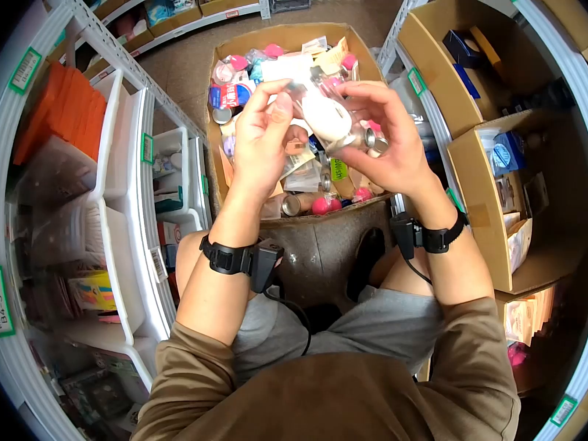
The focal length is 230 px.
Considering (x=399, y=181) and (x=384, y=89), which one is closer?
(x=384, y=89)

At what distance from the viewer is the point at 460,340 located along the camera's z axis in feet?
0.688

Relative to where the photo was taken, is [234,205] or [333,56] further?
[333,56]

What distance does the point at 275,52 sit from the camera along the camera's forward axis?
0.545 meters

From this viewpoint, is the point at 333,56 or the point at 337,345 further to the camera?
the point at 333,56

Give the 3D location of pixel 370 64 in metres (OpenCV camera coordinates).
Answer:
(0.205, -0.430, 0.487)

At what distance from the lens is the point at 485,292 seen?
0.245m

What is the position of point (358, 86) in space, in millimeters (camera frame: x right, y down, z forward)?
(59, -126, 180)

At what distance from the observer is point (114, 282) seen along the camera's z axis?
11.06 inches

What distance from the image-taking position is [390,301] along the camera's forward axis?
39.3cm

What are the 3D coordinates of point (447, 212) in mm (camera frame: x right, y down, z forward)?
(197, -9, 243)

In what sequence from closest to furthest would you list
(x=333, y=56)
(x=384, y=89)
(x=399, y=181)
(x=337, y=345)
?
(x=384, y=89), (x=399, y=181), (x=337, y=345), (x=333, y=56)

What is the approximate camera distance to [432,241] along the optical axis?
262 mm

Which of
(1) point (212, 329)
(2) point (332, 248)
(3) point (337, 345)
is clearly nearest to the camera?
(1) point (212, 329)

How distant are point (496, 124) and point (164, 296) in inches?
28.06

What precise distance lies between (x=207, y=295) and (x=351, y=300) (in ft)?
2.218

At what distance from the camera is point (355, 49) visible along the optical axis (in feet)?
1.698

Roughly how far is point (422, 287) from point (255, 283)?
28.0 cm

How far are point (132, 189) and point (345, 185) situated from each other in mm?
498

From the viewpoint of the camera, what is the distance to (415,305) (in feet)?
1.115

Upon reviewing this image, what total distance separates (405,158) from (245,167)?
0.163m

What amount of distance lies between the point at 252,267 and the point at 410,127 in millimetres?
240

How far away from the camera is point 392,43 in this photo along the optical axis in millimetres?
435
